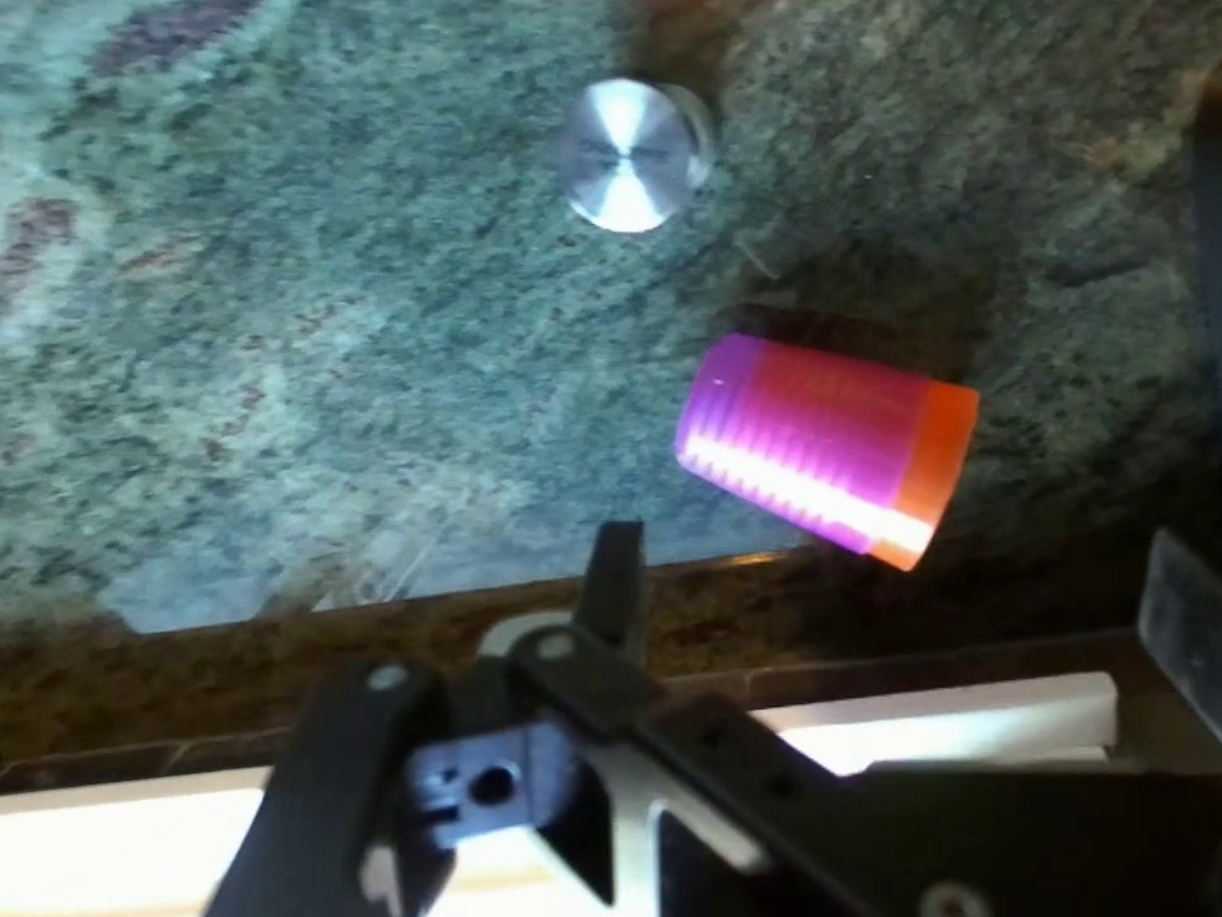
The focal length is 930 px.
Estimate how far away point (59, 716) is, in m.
0.492
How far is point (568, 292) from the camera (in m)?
0.395
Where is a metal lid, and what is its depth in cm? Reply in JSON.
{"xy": [634, 154], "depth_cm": 28.5}
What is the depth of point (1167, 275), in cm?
37.6
